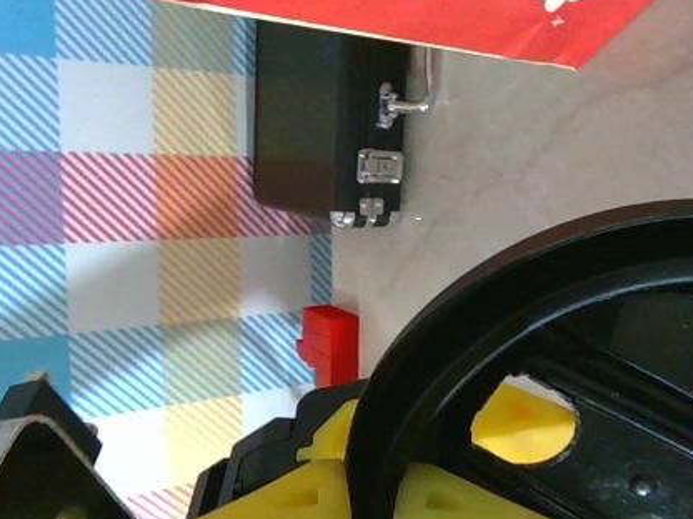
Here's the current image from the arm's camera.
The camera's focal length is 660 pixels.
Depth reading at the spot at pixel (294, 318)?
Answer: 75.4 cm.
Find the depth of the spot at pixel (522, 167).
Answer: 44.2 cm.
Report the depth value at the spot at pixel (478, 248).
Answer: 48.7 cm.
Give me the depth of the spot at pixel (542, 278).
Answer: 7.9 cm.
